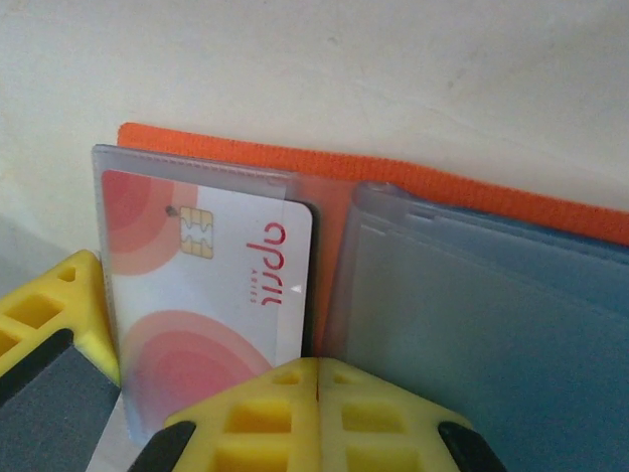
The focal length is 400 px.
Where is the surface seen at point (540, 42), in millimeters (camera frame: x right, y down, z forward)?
(35, -30, 61)

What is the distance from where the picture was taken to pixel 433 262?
0.247 feet

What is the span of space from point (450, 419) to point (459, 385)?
0.055 ft

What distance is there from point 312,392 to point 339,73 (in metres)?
0.06

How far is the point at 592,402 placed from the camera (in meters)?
0.07

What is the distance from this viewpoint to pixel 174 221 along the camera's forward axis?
92mm

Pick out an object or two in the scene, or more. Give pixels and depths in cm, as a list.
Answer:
- pale card [223,278]: 9.2 cm
- card holder [394,180]: 7.7 cm

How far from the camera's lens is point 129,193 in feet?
0.31

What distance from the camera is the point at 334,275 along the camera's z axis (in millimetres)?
86

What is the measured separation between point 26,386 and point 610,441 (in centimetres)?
11.4

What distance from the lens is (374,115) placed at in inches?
2.98

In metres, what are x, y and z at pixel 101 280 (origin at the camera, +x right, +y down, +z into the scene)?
(-0.064, 0.013, 0.116)

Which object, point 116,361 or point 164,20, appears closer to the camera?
point 164,20

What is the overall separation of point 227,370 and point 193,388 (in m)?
0.01

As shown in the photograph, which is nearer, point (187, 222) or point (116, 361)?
point (187, 222)

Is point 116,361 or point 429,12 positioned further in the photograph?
point 116,361

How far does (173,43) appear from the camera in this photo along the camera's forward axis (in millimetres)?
91

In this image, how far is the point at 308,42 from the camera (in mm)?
77
